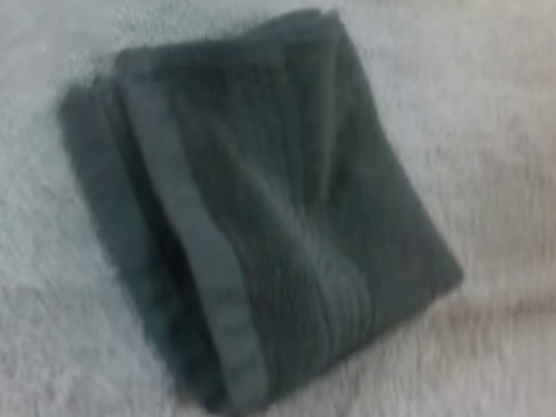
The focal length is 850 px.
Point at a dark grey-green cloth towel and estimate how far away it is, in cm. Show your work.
Location: (268, 231)
Edge pixels: (179, 43), (334, 365)
Size in the image = √((334 − 179)² + (365 − 43)²) = 357 px
Actual size ≈ 12.5 cm
Distance = focal length × actual size ÷ size in the image = 850 × 12.5 ÷ 357 = 29.8 cm
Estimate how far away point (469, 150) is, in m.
0.40
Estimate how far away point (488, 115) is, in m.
0.41
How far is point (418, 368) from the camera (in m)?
0.34
